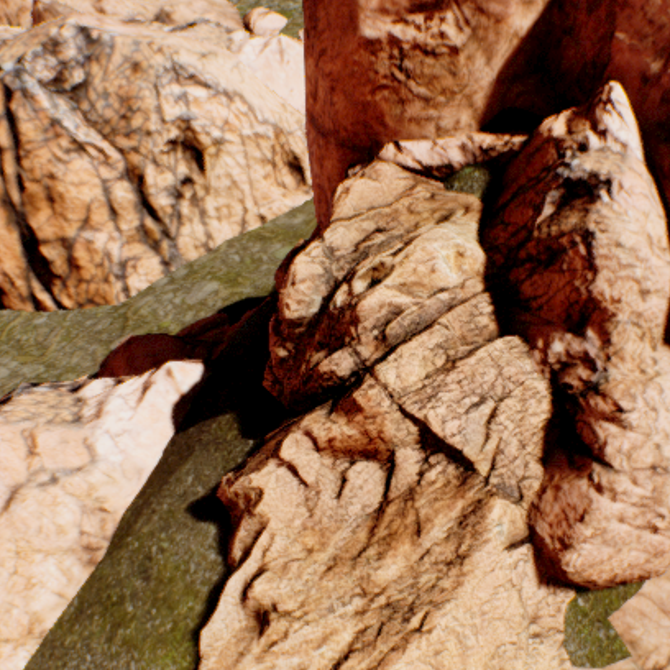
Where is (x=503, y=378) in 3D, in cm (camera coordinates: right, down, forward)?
(198, 52, 591)

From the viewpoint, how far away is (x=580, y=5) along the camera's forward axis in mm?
6402

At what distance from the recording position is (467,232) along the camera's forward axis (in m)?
6.59

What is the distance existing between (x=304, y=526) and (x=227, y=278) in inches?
585

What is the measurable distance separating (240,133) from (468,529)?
19.7m

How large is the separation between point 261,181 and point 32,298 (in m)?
9.67

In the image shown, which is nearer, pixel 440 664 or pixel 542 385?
pixel 440 664

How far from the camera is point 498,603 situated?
517 cm

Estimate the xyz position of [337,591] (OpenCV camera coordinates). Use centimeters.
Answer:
(4, 293, 567)

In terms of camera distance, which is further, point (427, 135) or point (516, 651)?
point (427, 135)

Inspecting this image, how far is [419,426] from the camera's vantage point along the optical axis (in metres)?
5.99

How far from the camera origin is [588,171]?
5619 millimetres

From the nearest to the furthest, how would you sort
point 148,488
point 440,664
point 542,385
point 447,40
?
point 440,664, point 542,385, point 447,40, point 148,488

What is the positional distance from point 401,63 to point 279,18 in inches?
1296

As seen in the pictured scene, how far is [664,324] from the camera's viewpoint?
552 cm

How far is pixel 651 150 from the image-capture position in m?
5.85

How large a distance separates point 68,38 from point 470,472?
22.0 meters

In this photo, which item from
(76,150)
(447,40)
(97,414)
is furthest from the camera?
(76,150)

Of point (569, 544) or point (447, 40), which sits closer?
point (569, 544)

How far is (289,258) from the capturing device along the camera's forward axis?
8693mm

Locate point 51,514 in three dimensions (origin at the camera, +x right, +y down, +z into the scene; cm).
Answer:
(-408, 267, 788)

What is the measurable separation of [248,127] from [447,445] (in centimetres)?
1910

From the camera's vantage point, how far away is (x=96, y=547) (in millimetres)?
7677
